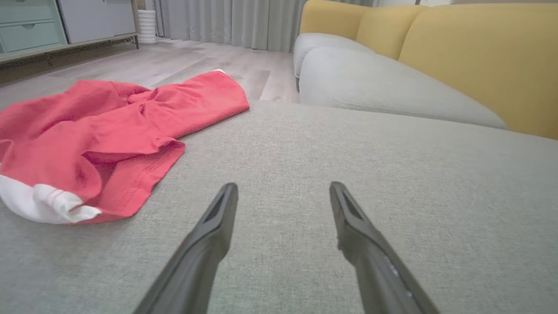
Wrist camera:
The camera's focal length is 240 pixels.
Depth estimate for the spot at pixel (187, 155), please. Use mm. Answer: Approximately 254 mm
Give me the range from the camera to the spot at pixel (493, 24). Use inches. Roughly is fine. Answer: Approximately 32 in
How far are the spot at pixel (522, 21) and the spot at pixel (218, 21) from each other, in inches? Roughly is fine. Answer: Approximately 138 in
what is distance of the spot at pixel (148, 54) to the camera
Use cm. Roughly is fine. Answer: Approximately 245 cm
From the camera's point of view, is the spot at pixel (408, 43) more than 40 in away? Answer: Yep
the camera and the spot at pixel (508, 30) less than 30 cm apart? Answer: Nope
